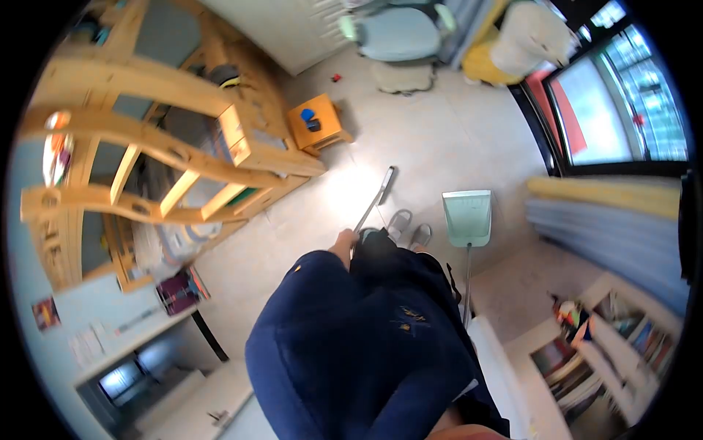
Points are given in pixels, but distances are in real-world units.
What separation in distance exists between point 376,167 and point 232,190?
0.900 meters

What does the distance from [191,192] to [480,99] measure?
2.186m

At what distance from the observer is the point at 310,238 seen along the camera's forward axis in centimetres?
149.1

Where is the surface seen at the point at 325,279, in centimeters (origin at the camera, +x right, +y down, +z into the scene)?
(-3.2, 6.2, 26.6)

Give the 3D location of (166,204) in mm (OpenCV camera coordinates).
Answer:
(-825, -105, 747)

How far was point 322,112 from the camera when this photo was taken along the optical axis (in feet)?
3.850

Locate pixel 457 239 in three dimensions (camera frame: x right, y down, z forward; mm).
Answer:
(543, 62, 1077)

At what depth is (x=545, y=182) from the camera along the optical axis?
46.37 inches

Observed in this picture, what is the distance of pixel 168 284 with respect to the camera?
67.74 inches

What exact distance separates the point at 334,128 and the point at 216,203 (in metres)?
0.779

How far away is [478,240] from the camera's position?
1.024m

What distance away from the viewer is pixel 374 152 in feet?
4.728

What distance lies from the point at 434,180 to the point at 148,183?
2372 millimetres

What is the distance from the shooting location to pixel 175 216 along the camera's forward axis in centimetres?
130.7

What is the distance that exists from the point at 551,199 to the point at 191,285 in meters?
3.488

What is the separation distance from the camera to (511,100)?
3.796 ft

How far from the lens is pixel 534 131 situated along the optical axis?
45.80 inches
